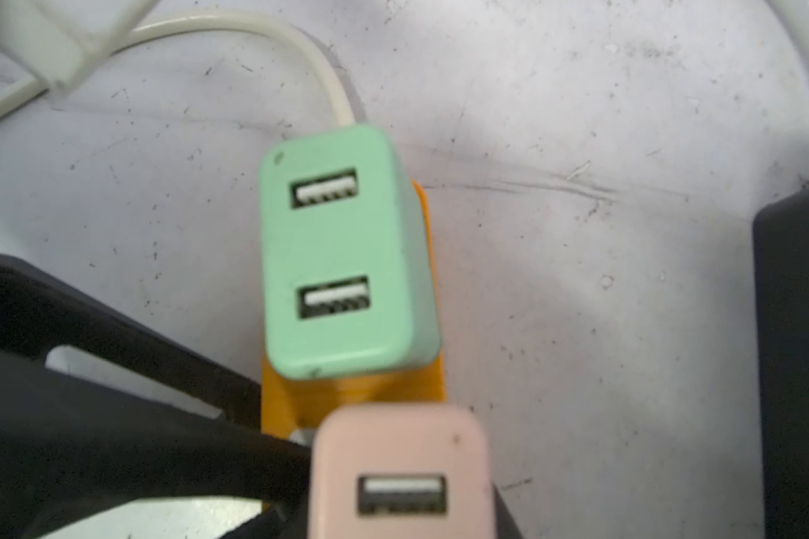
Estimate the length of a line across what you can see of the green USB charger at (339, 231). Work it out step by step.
Real size ≈ 3.9 cm
Edge pixels: (327, 133), (357, 374)
Size in pixels = sqrt((357 - 327)^2 + (374 - 133)^2) = 243 px
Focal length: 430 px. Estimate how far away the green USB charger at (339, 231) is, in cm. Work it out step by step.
Depth = focal length * real size / size in pixels = 430 * 3.9 / 243 = 6.9 cm
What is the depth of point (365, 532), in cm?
5.6
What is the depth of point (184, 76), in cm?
17.8
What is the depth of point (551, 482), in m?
0.128
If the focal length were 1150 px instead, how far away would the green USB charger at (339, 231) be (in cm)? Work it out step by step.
Depth = focal length * real size / size in pixels = 1150 * 3.9 / 243 = 18.5 cm
